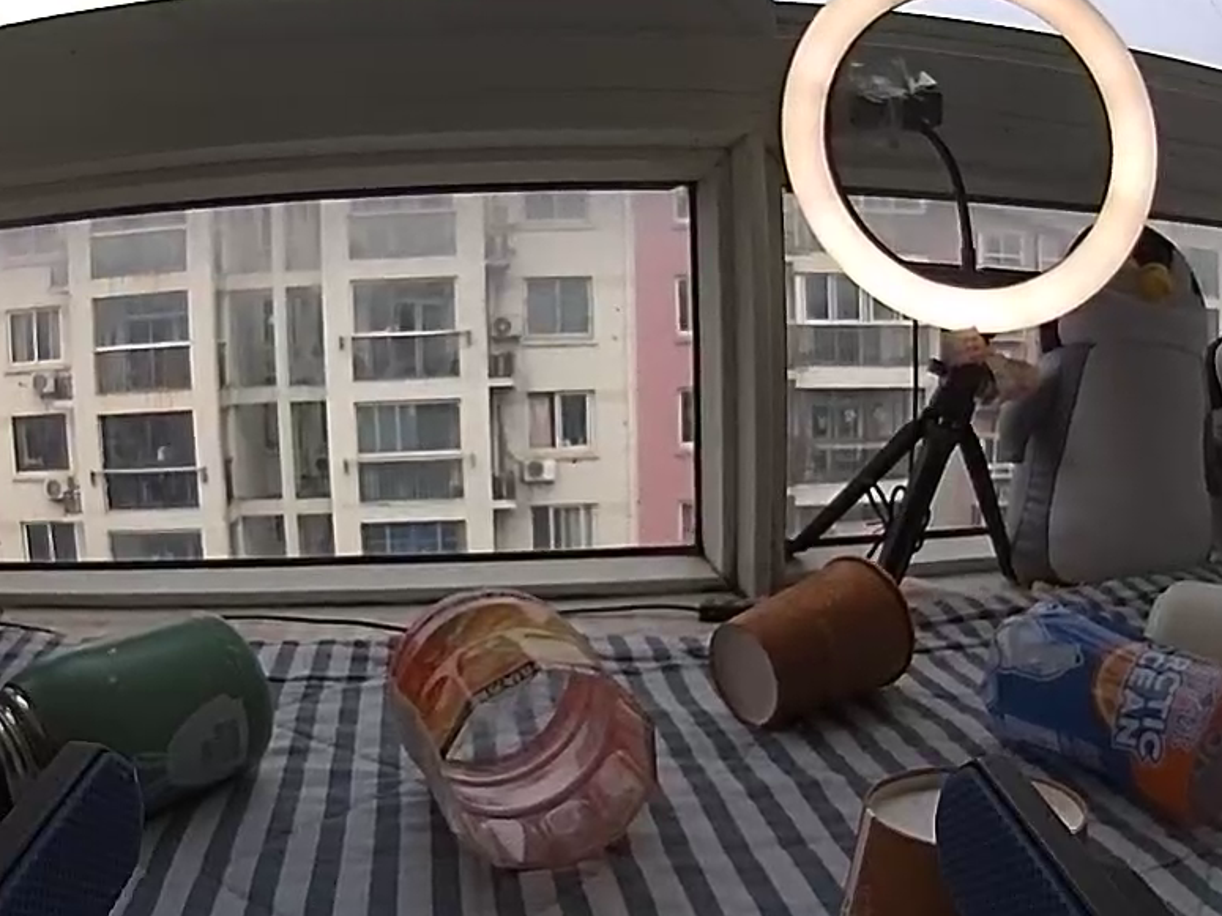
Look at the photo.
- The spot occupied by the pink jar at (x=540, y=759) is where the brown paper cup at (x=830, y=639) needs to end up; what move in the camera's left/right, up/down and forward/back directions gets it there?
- 5.5 in to the left, 0.7 in down, 4.8 in back
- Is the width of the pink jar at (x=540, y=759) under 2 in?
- no
